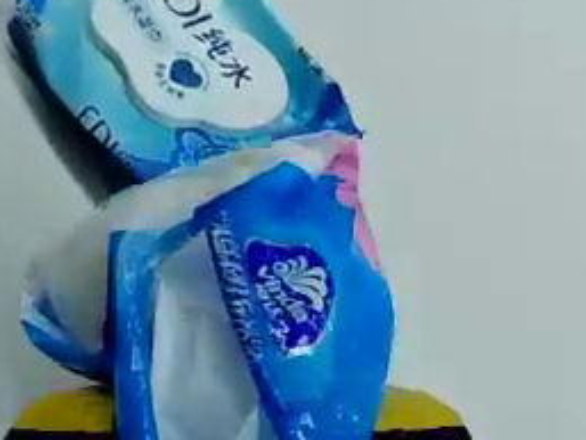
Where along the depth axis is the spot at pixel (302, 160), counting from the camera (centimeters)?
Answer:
9.5
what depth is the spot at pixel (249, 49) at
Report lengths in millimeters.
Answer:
216
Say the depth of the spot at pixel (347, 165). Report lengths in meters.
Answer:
0.102
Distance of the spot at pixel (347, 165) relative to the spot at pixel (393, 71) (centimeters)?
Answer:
21.2
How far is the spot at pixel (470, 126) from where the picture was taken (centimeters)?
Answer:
30.2
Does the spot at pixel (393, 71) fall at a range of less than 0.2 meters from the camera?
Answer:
Nope
